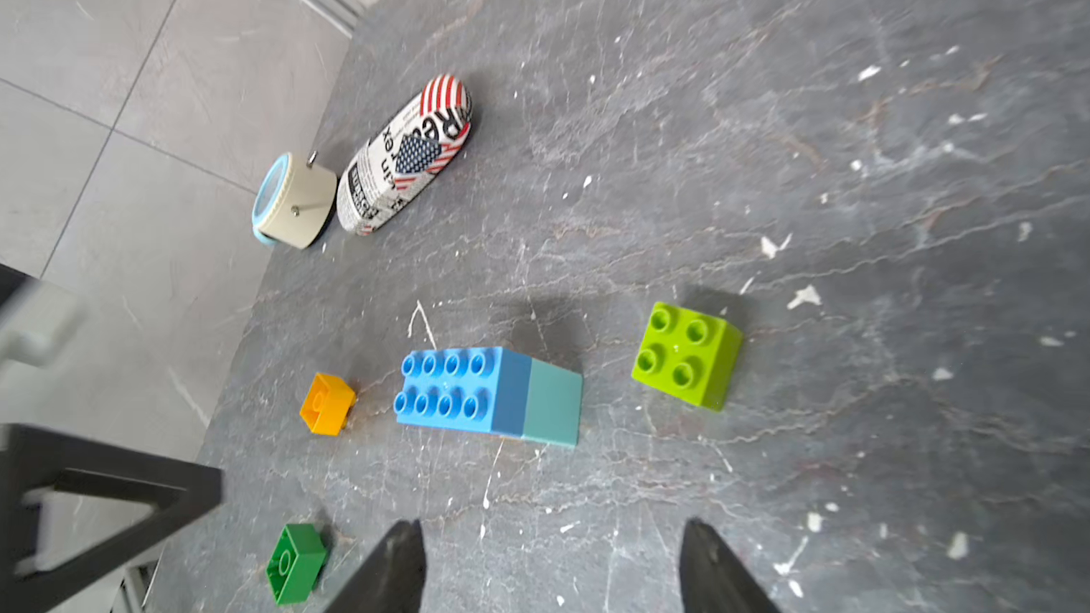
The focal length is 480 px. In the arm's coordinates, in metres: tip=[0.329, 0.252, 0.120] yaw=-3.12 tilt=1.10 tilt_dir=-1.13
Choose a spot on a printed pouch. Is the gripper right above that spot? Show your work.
Printed pouch: at (407, 156)
Going straight down, the gripper lands at: (748, 545)
Gap right in the image ≈ -0.200 m
Gap up in the image ≈ 0.238 m
Image right, in the arm's axes = (cos(yaw), sin(yaw)) = (cos(-3.12), sin(-3.12)) = (-1.000, -0.022)
Image up, in the arm's axes = (-sin(yaw), cos(yaw)) = (0.022, -1.000)
Move = gap right × image right + gap up × image up = -0.200 × (-1.000, -0.022) + 0.238 × (0.022, -1.000) = (0.205, -0.234) m
Target = tip + move = (0.329, 0.252) + (0.205, -0.234) = (0.534, 0.018) m
Distance to move = √(0.205² + (-0.234)²) = 0.311 m
Lined up (within 0.02 m)? 0.311 ≥ 0.02, so no
